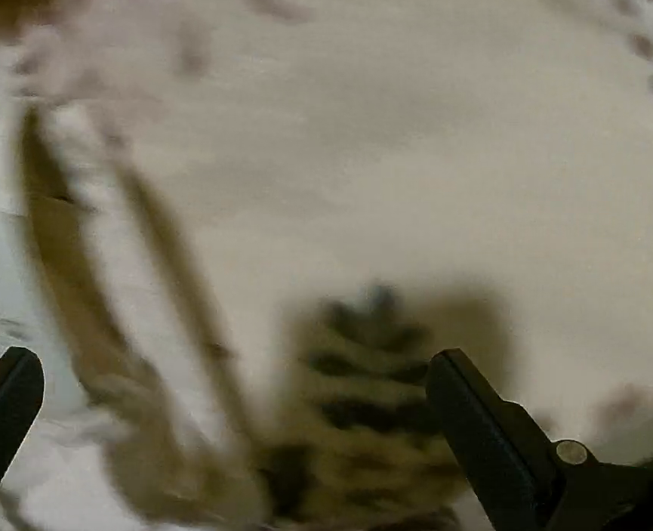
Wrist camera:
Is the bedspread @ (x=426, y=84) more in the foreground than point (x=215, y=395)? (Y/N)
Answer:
Y
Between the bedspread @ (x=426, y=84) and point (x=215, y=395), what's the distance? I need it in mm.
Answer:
That's roughly 176mm.
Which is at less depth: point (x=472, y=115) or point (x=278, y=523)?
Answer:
Point (x=472, y=115).
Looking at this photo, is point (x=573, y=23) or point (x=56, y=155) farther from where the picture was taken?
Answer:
Point (x=56, y=155) sits farther back.
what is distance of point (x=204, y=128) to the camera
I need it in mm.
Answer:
About 198mm from the camera.
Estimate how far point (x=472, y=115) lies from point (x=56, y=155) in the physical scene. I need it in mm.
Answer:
Roughly 211mm in a straight line.
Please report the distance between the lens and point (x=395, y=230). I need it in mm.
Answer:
Maybe 193mm.
